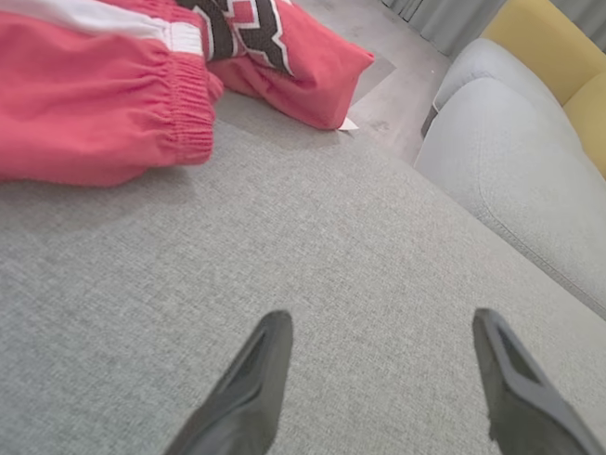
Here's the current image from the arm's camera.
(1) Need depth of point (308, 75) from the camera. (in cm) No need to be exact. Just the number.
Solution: 30
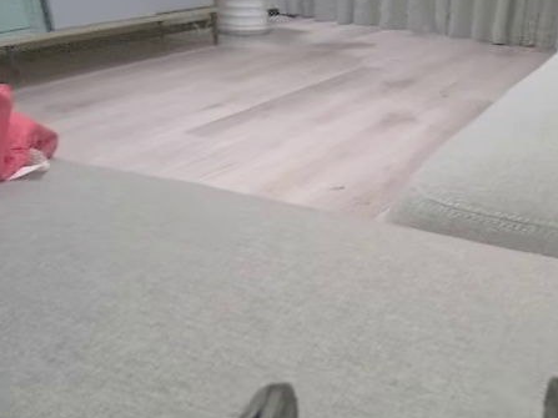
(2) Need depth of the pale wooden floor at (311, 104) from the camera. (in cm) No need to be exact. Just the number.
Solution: 222
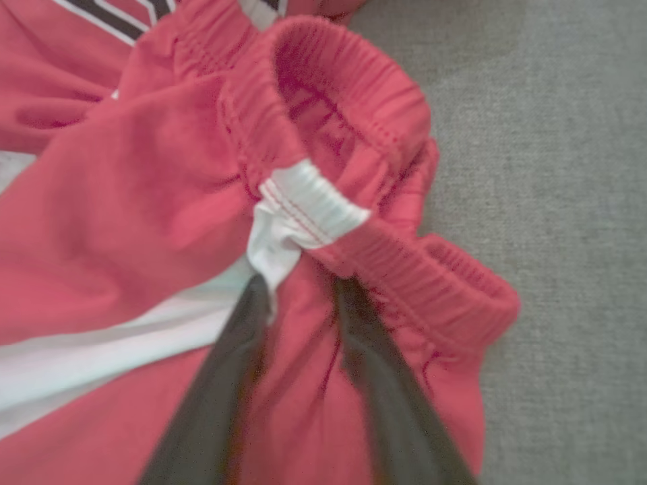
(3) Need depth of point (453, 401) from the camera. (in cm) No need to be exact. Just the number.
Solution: 8
